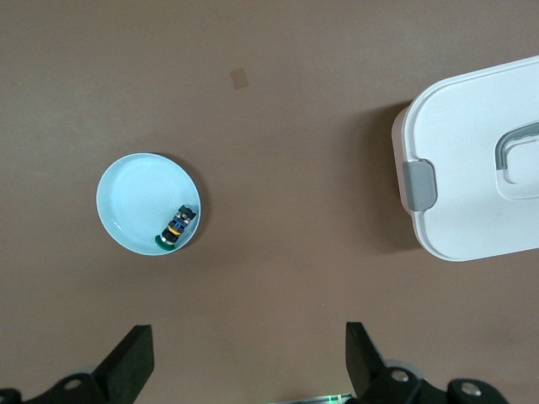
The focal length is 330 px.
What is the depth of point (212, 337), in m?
0.649
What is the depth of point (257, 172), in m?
0.567
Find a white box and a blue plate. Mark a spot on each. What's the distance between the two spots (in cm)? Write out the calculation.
White box: pixel (472, 168), depth ≈ 40.2 cm
Blue plate: pixel (135, 198), depth ≈ 58.6 cm
Difference across the image ≈ 49.7 cm
Depth difference = 58.6 - 40.2 = 18.4 cm
Distance = sqrt(difference across the image^2 + depth difference^2) = sqrt(49.7^2 + 18.4^2) = 53.0 cm
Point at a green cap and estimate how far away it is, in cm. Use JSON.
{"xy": [175, 230], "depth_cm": 55.7}
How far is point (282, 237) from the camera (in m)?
0.594
